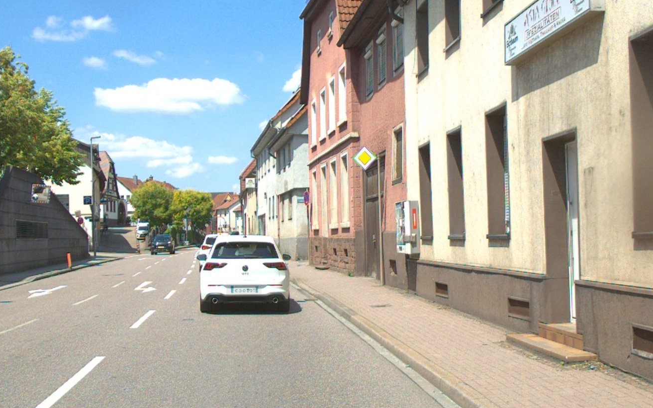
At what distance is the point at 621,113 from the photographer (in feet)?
25.2

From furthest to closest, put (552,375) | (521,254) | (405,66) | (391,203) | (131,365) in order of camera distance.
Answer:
(391,203) > (405,66) > (521,254) > (131,365) > (552,375)

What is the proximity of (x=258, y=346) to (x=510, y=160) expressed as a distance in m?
4.13

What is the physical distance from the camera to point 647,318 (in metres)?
7.12

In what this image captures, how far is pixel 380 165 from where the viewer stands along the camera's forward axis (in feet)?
64.9

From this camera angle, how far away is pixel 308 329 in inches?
502

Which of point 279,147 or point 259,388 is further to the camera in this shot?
point 279,147

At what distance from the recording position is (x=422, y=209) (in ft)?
52.1

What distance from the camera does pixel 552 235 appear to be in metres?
9.44

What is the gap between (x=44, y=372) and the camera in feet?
28.9

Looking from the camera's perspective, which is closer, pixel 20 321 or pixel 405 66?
pixel 20 321

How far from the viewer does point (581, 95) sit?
8486mm

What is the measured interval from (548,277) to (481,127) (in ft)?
10.4

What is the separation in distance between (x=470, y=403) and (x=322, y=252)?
23.5 metres

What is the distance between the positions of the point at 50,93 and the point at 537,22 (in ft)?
161

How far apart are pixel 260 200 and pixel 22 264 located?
84.7ft

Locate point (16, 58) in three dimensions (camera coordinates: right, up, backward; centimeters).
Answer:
(-1825, 814, -4707)

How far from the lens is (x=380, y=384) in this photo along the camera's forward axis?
817 centimetres

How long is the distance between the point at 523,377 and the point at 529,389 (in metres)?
0.56

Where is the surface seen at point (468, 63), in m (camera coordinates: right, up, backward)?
(2.19, 2.07, -12.54)

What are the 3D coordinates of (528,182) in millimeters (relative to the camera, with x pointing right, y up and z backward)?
(2502, 259, -10046)

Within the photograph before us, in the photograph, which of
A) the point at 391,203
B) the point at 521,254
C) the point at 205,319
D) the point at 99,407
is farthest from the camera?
the point at 391,203
